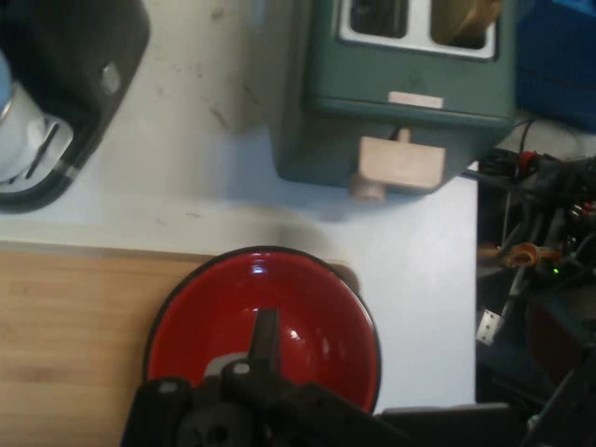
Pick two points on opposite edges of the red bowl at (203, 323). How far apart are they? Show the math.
Real span: about 14.4 cm
Edges: (162, 306), (376, 336)
Apparent span = sqrt((376 - 162)^2 + (336 - 306)^2) = 216 px
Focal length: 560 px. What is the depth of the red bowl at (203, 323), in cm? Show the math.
Distance = focal length * real span / apparent span = 560 * 14.4 / 216 = 37.3 cm
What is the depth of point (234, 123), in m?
0.468
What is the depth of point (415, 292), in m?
0.457
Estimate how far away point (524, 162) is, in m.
0.848
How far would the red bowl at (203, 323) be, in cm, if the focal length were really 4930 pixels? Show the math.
Distance = focal length * real span / apparent span = 4930 * 14.4 / 216 = 328.7 cm
